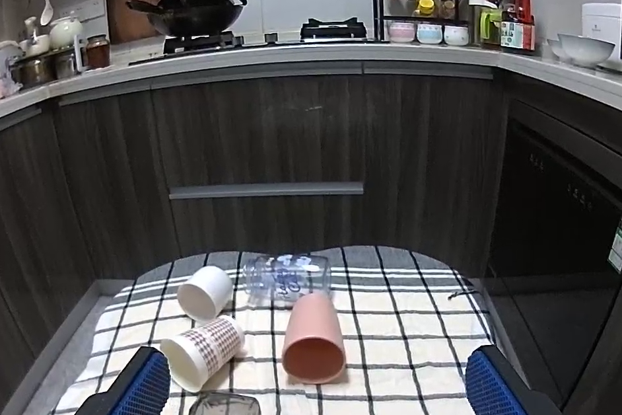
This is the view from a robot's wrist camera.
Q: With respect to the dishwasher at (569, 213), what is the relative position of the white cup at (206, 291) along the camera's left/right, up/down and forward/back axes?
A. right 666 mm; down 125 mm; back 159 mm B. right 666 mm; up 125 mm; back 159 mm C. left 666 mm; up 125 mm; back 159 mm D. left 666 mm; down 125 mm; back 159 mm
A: D.
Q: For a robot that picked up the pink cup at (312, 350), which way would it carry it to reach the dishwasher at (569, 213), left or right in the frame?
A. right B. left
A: A.
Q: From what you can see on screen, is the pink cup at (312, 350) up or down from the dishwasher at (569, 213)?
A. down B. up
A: A.
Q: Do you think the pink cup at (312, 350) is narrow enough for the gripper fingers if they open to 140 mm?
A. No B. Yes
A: B.
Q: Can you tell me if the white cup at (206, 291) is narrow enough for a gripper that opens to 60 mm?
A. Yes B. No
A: B.
